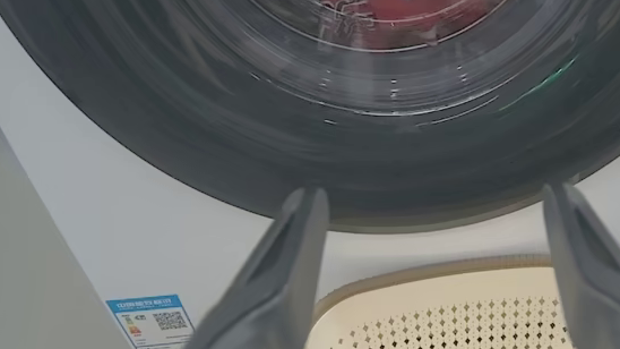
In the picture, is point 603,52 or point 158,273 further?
point 158,273

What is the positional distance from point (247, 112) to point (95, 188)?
0.481ft

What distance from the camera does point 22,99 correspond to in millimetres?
411

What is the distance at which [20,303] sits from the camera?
2.470 feet

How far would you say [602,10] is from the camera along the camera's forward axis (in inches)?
12.78

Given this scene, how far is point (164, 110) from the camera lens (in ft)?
1.236

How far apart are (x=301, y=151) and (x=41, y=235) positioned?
0.586m

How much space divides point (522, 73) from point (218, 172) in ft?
0.723

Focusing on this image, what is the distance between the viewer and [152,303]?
537 mm

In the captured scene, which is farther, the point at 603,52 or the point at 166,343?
the point at 166,343

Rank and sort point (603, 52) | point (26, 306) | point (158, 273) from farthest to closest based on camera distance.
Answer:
point (26, 306), point (158, 273), point (603, 52)

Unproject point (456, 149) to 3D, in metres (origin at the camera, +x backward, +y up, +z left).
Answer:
(-0.378, 0.015, -0.100)

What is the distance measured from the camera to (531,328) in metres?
0.508

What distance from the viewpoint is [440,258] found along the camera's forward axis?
0.492 meters

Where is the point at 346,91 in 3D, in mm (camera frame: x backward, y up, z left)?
(-411, 60, -26)

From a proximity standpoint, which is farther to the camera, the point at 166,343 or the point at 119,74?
the point at 166,343

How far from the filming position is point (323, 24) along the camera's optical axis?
1.461 ft

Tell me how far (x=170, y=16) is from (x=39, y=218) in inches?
24.03

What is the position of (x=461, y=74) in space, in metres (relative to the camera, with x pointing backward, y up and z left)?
(-0.394, 0.072, -0.109)

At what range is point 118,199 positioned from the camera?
1.522 feet

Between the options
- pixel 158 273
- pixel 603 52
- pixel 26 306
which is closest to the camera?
pixel 603 52

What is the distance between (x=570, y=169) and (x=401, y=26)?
17.8 centimetres

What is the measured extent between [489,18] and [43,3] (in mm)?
295
